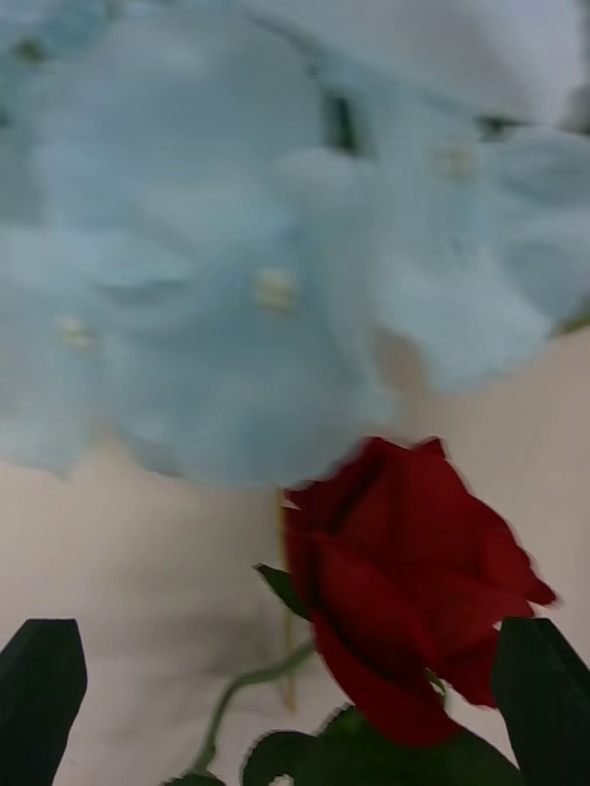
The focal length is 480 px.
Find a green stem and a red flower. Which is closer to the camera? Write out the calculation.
Green stem: at (208, 752), depth: about 20.9 cm
Red flower: at (387, 569), depth: about 13.3 cm
Depths: 13.3 < 20.9
Answer: red flower
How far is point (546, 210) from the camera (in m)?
0.068
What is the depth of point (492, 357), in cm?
7.5
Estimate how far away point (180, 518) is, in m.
0.175
